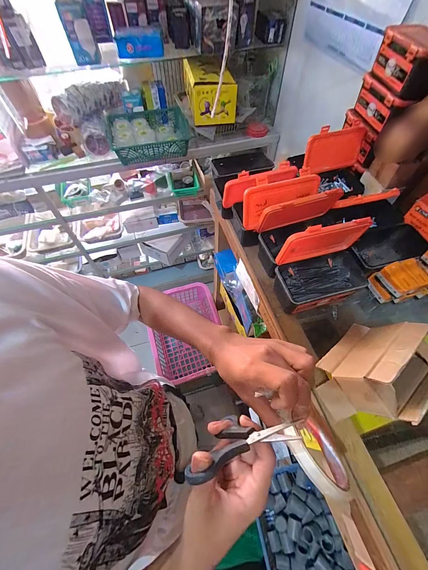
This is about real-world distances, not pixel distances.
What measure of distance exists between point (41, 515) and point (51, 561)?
3.5cm

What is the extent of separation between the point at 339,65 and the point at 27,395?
993mm

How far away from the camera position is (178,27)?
2.588 ft

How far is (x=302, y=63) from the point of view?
844 millimetres

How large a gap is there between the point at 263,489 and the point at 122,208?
113.2cm

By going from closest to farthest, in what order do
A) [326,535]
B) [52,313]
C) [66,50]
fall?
[52,313] < [326,535] < [66,50]

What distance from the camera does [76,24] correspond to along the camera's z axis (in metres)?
0.64

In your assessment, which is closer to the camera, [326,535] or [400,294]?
[400,294]

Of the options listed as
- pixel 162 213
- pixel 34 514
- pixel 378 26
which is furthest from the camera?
pixel 162 213

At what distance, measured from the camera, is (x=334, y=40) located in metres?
0.63

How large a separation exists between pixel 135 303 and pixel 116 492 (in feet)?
0.86

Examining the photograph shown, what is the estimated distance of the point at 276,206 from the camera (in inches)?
14.72

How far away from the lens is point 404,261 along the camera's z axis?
1.342 ft

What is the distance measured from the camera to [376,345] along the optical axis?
33.5cm

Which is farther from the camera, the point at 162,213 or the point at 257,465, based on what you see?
the point at 162,213

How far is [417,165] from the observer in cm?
45.9

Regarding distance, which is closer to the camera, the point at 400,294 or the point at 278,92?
the point at 400,294

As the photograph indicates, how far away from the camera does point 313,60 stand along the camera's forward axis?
0.76 m

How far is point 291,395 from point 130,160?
970 mm

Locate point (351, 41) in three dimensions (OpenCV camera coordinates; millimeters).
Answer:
(345, -612, 593)

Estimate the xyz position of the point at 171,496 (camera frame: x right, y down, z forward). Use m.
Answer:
(-0.079, 0.393, 0.439)

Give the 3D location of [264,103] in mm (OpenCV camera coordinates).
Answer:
(219, -793, 1031)

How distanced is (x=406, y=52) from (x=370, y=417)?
672mm
